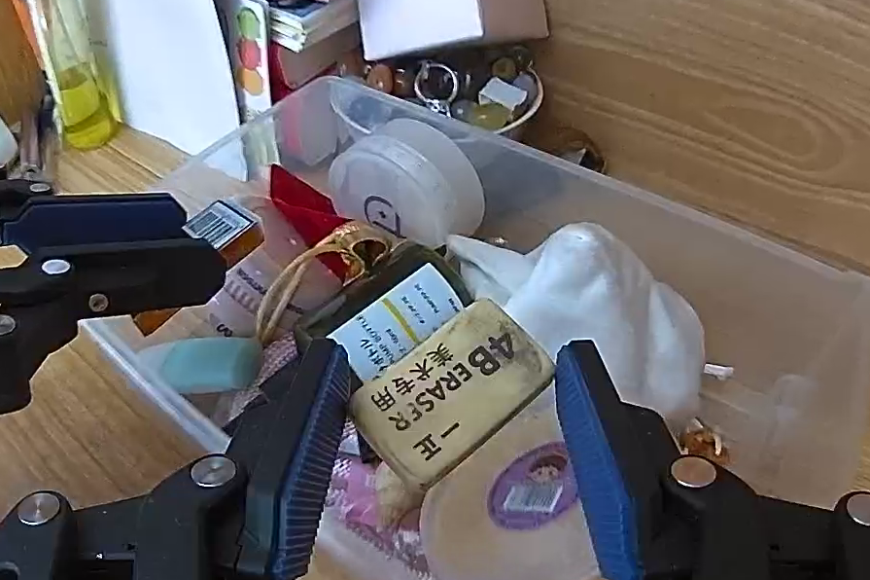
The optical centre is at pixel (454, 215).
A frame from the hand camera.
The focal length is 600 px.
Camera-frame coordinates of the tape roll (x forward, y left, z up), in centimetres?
(13.0, -1.3, -7.5)

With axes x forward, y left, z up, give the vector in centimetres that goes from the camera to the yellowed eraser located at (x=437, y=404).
(11.7, 0.2, -3.9)

